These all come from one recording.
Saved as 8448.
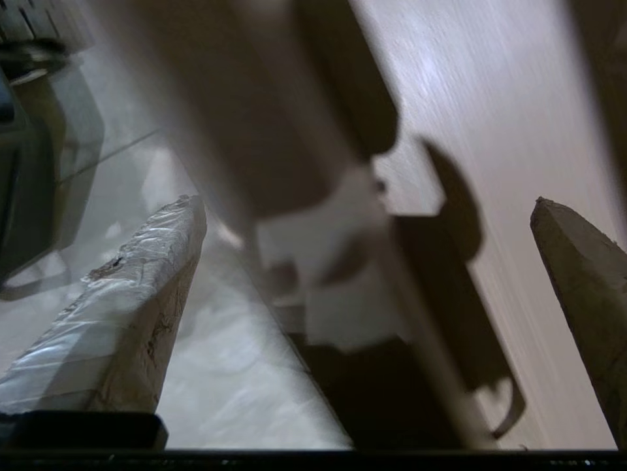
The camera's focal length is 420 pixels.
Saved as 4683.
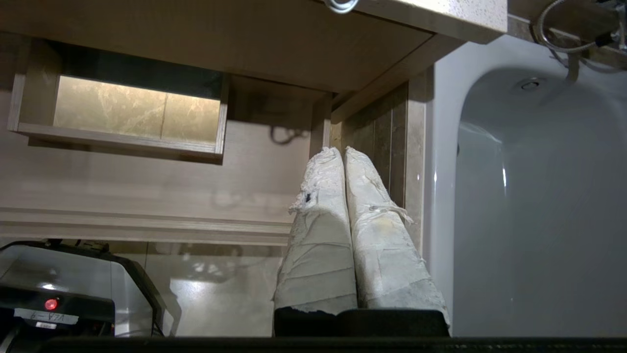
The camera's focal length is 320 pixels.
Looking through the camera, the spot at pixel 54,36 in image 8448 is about 439 mm away.
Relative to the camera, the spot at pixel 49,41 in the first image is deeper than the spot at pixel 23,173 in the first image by 65 mm.
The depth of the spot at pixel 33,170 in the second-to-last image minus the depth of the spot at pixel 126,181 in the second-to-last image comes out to -155 mm.
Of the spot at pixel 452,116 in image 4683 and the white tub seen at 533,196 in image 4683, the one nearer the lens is the spot at pixel 452,116 in image 4683.
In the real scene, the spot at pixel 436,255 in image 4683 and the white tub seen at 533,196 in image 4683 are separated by 796 mm, point to point.
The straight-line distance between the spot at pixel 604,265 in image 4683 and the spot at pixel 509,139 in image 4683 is 535 mm.
